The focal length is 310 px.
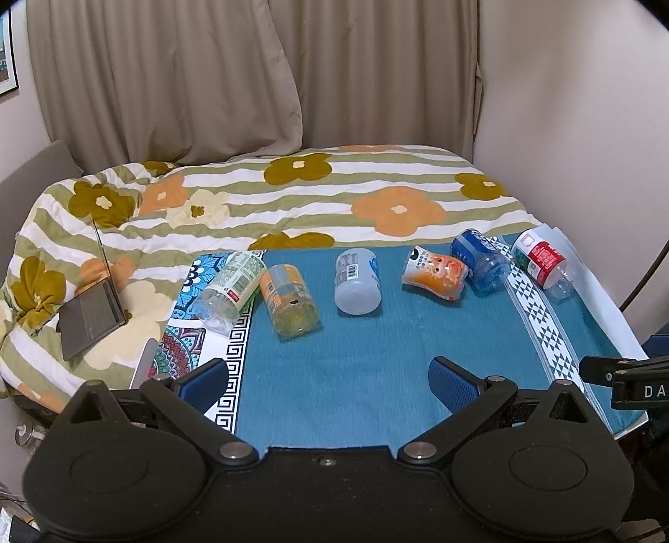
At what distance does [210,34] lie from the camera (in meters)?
0.93

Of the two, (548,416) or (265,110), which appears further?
(265,110)

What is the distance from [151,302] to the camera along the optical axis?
2.349ft

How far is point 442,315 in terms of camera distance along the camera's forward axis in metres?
0.41

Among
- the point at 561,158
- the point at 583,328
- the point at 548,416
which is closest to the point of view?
the point at 548,416

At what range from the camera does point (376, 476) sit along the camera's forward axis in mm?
54

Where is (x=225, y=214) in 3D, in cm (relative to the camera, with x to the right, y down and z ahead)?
(-34.7, -25.2, 99.2)

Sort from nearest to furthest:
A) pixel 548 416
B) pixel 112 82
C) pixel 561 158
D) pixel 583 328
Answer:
pixel 548 416
pixel 583 328
pixel 561 158
pixel 112 82

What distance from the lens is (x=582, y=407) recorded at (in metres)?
0.07

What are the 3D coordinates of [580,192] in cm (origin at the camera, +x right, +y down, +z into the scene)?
(83.7, -32.3, 74.7)

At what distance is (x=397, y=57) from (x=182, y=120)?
108.0 centimetres

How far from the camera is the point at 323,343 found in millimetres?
388

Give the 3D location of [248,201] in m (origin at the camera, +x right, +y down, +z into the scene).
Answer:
(-0.278, -0.304, 1.032)

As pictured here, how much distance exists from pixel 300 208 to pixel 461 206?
0.52 meters

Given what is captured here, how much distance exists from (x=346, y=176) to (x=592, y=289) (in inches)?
35.28

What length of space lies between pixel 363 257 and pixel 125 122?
58.51 inches

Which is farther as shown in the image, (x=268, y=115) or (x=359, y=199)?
(x=268, y=115)

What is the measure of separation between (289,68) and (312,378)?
4.027ft

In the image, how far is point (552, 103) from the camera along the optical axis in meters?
0.74

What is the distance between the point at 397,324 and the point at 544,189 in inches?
39.25

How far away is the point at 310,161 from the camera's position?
1.16 m

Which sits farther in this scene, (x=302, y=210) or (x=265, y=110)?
(x=265, y=110)

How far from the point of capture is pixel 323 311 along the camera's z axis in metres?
0.43
